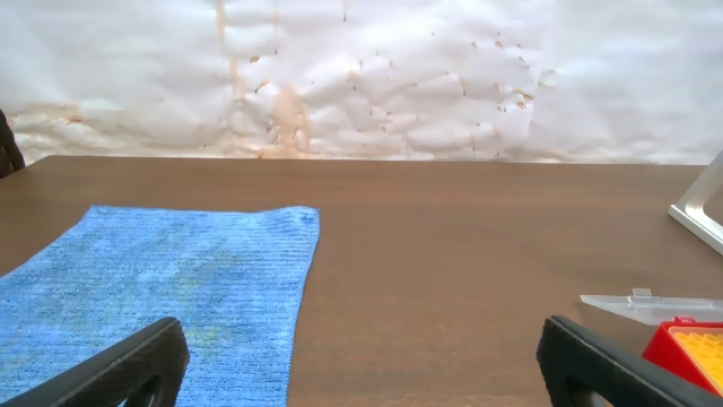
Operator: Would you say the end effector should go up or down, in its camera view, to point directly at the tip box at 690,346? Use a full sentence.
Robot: In this camera frame, the fingers aim at the tip box at 690,346 once they move down.
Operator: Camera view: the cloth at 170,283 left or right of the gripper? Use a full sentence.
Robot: From the hand's current position, the cloth at 170,283 is to the left.
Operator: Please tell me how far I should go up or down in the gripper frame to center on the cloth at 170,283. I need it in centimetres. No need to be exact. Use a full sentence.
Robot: The up/down move of the end effector in its own frame that lines it up with the cloth at 170,283 is 15 cm down.
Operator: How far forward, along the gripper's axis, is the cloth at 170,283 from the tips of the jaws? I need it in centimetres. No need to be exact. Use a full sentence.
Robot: The remaining forward travel before the fingers are even with the cloth at 170,283 is 20 cm.
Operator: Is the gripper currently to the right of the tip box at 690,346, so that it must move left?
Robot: no
